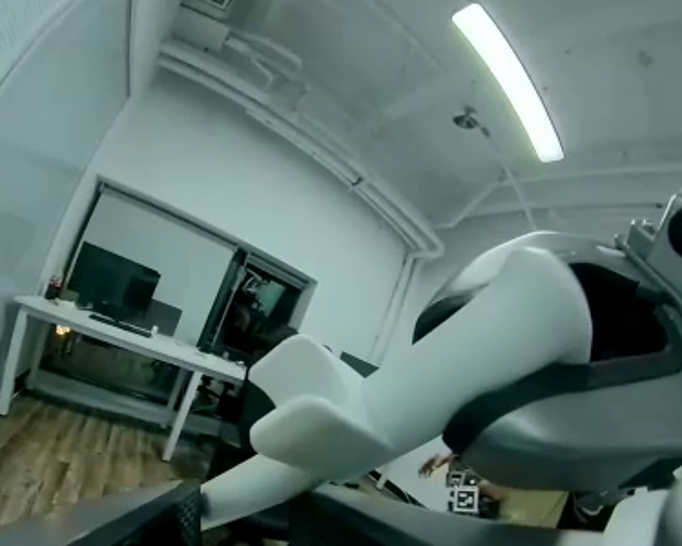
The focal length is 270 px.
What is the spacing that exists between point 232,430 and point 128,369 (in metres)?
1.980

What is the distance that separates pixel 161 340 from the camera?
5.349ft

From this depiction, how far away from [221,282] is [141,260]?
0.757 m

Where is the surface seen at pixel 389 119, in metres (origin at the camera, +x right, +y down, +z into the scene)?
(0.547, -1.575, 2.910)

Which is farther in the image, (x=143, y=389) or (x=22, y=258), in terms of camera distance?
(x=143, y=389)

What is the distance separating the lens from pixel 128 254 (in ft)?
6.210

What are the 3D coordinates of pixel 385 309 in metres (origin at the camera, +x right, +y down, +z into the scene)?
(0.572, 0.446, 3.590)

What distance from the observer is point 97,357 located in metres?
1.859

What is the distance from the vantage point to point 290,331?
236.9 centimetres

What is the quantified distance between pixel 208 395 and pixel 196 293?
1295 millimetres

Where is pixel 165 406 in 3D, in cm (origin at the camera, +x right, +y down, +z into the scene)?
(-162.8, 122.2, 201.5)

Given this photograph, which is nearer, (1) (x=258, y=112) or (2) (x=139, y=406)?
(2) (x=139, y=406)

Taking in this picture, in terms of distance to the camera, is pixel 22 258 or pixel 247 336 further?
pixel 247 336

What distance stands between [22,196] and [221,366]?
159.6 cm

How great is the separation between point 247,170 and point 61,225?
165.2cm

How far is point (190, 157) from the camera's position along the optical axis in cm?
217.2

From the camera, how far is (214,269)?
237.3 centimetres

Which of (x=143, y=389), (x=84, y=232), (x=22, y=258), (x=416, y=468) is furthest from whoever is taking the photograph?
(x=416, y=468)

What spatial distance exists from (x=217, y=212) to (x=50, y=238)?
137.0 cm

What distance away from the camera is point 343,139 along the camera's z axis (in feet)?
9.843

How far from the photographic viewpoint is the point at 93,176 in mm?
1589

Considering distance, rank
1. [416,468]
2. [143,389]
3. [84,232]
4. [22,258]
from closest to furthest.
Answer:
[22,258] < [84,232] < [143,389] < [416,468]

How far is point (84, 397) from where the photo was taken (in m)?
1.401
